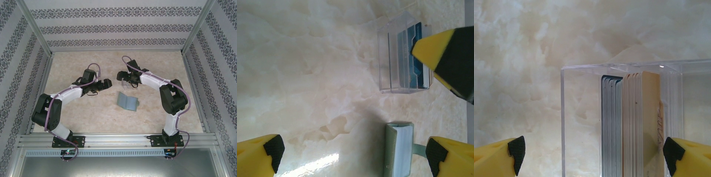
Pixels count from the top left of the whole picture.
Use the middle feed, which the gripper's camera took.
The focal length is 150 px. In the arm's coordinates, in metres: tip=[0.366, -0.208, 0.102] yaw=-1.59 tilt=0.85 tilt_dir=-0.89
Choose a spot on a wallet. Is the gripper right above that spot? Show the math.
Wallet: pixel (400, 147)
Going straight down, the gripper lands at: (302, 123)
Error right in the image ≈ 0.168 m
Error up in the image ≈ -0.059 m
Image right, in the arm's axes = (cos(yaw), sin(yaw)) = (cos(-1.59), sin(-1.59)) = (-0.019, -1.000)
Image up, in the arm's axes = (-sin(yaw), cos(yaw)) = (1.000, -0.019)
Move = error right × image right + error up × image up = 0.168 × (-0.019, -1.000) + (-0.059) × (1.000, -0.019) = (-0.062, -0.167) m
Target = tip + move = (0.366, -0.208) + (-0.062, -0.167) = (0.304, -0.375) m
Length of the move = √((-0.062)² + (-0.167)²) = 0.178 m
Lined up (within 0.02 m)? 0.178 ≥ 0.02, so no
